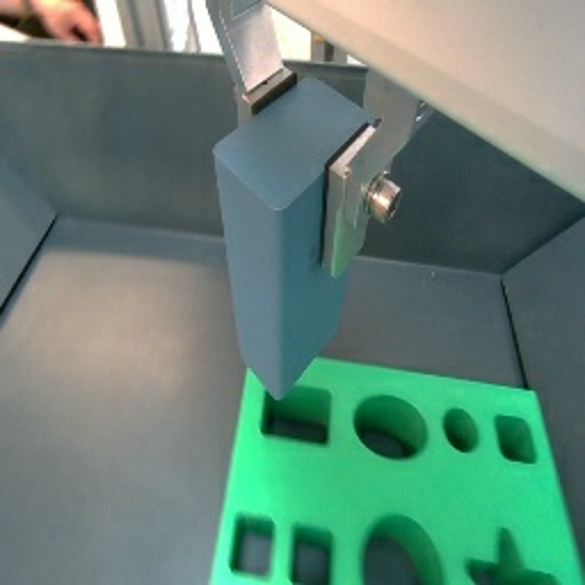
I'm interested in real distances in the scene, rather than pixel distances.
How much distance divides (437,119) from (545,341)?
0.617 feet

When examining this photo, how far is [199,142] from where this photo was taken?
37.3cm

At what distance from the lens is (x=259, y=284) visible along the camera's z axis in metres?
0.139

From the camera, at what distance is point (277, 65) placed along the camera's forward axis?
0.436ft

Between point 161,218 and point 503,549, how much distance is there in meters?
0.407

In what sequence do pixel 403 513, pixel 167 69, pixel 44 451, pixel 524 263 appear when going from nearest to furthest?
1. pixel 403 513
2. pixel 44 451
3. pixel 167 69
4. pixel 524 263

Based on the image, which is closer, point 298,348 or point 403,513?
point 298,348

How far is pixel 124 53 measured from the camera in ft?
1.110

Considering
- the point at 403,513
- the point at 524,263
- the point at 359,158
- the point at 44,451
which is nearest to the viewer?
the point at 359,158

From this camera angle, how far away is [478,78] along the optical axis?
65 mm

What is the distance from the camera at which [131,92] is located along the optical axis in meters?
0.355

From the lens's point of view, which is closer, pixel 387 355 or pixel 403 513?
pixel 403 513

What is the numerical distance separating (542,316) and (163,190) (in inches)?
16.16

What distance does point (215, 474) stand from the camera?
301 mm

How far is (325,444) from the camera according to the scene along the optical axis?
30.8 centimetres

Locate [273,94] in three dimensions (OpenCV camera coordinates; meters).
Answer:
(-0.005, -0.054, 0.129)

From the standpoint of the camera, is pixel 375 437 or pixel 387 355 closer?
pixel 375 437

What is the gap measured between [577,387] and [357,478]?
0.680 feet

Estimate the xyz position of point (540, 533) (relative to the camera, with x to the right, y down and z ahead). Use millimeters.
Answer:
(168, 120, 234)

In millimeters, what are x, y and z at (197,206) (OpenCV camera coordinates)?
(-103, -75, 415)

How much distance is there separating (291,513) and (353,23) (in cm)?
22.6

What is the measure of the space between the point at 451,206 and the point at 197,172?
0.273 meters

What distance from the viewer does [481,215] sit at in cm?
37.2
